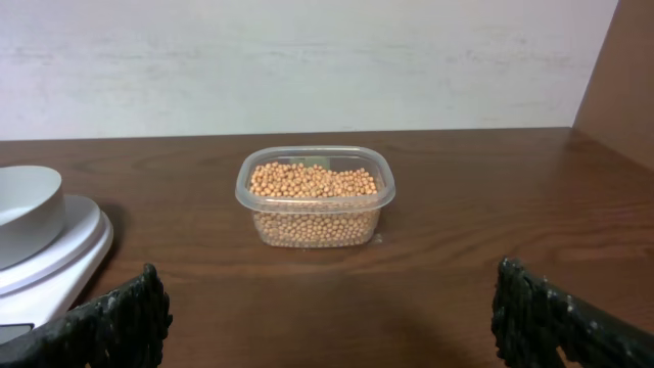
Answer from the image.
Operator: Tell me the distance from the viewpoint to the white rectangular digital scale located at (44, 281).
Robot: 28.0 centimetres.
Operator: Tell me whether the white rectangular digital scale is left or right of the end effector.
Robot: Left.
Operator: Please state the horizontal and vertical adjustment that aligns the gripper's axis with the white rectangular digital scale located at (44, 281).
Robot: Left: 23.9 centimetres and down: 12.2 centimetres.
